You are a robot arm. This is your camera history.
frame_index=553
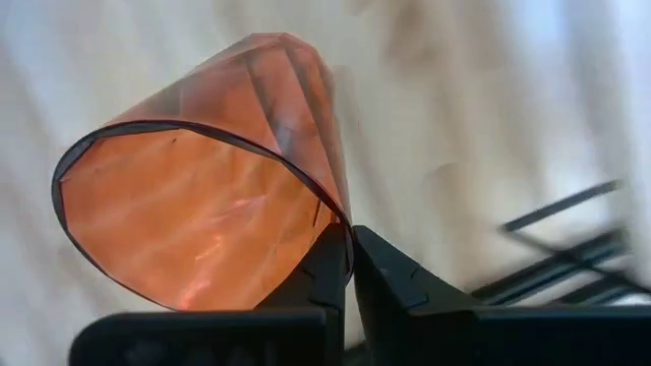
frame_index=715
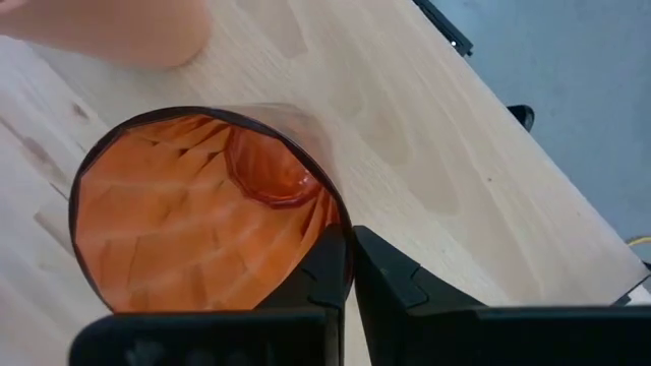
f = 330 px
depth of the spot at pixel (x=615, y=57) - 108 cm
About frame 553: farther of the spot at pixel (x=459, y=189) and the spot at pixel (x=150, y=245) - the spot at pixel (x=459, y=189)
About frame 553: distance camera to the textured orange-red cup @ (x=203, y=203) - 15 cm
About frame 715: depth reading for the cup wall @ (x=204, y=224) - 15 cm
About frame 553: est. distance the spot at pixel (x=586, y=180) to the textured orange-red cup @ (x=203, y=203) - 42 cm
